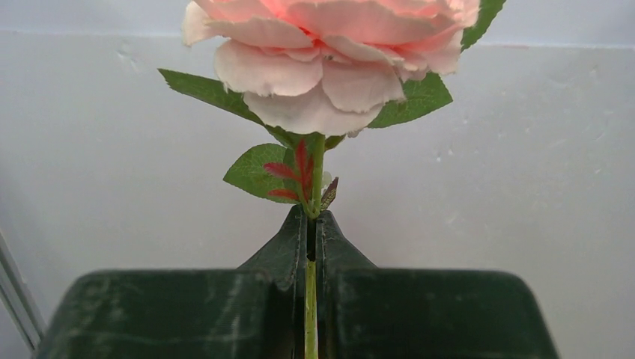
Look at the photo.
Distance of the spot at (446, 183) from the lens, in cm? It's about 38 cm away.
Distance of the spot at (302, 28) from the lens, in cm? It's about 8 cm away.
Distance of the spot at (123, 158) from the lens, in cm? It's about 46 cm away.
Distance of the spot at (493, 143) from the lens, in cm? It's about 35 cm away.
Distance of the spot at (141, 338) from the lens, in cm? It's about 3 cm away.
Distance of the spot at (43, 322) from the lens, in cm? It's about 68 cm away.
